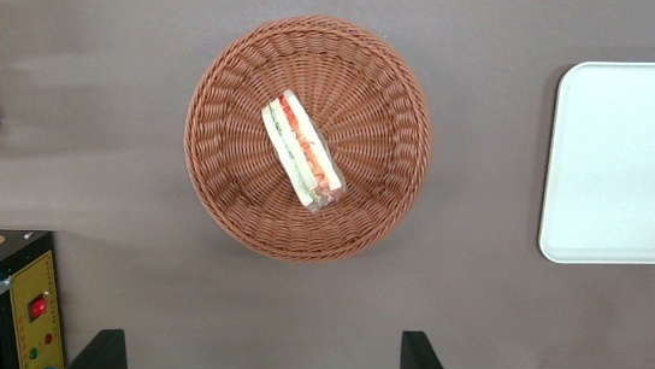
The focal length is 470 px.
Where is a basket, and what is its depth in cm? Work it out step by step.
Location: (232, 195)
Endpoints: (240, 37), (376, 242)
Size in the image = sqrt((376 - 240)^2 + (242 - 37)^2) = 246 px
Actual size ≈ 29.2 cm
Depth = focal length * actual size / size in the image = 470 * 29.2 / 246 = 55.8 cm
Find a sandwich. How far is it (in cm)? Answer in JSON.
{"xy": [301, 148], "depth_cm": 51.8}
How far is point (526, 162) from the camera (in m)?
0.613
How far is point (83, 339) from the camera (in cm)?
67.8
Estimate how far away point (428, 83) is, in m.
0.593
